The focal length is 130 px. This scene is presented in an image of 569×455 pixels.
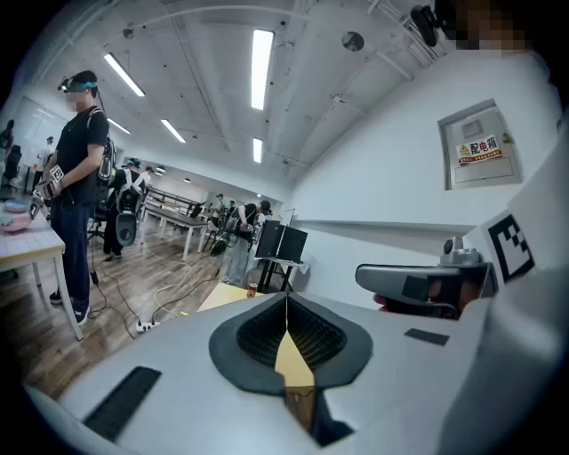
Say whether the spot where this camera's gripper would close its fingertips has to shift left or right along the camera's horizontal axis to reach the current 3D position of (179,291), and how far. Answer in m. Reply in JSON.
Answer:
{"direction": "left", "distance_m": 1.360}

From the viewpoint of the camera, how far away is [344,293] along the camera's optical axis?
4.022 feet

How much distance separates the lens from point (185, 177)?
4673 millimetres

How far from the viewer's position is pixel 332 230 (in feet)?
6.077

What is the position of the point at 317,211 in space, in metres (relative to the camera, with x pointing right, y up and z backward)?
(0.545, 0.219, -2.182)

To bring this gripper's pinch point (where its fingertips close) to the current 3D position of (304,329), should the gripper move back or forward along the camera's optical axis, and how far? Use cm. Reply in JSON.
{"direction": "back", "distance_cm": 3.0}

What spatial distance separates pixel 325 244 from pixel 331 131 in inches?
80.07

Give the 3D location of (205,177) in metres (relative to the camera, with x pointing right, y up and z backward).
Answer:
(-3.002, 1.820, -4.519)

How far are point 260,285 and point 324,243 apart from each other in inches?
47.96

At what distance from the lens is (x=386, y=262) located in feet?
2.968

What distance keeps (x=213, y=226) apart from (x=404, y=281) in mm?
3578

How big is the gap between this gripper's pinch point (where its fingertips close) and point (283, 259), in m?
1.818

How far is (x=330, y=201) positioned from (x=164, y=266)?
2804 mm

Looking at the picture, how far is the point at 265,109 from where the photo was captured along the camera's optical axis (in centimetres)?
227.5

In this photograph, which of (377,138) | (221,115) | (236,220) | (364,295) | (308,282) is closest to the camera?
(364,295)

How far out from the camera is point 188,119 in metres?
3.021

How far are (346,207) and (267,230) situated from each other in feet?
3.150

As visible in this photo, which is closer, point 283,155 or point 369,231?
point 369,231

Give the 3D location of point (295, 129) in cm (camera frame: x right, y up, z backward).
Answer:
(23.4, 210.3, -257.4)

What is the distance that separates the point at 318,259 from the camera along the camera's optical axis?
1.937 meters

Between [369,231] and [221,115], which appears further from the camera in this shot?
[221,115]

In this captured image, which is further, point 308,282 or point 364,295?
point 308,282

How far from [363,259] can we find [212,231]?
10.228 ft

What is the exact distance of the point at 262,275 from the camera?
206.3cm

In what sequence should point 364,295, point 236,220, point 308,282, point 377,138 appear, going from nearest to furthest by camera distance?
point 364,295 < point 377,138 < point 236,220 < point 308,282

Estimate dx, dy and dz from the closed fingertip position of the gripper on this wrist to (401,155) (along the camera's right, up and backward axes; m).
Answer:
(0.958, 0.628, -0.723)

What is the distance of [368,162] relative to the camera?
1.251m
